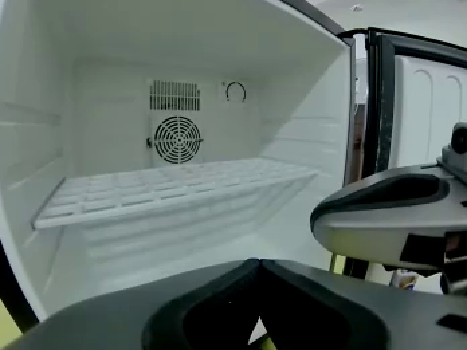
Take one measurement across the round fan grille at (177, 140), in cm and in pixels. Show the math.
Real size ≈ 8.4 cm
Edge pixels: (153, 140), (201, 140)
Size in the image = 201 - 153 = 48 px
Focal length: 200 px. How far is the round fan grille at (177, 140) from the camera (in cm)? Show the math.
Distance = focal length · real size / size in the image = 200 · 8.4 / 48 = 35.0 cm
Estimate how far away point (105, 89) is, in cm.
25.1
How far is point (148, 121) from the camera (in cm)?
30.1
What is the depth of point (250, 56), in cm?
30.9
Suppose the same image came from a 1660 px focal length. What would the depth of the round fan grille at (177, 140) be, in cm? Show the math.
Distance = focal length · real size / size in the image = 1660 · 8.4 / 48 = 290.5 cm
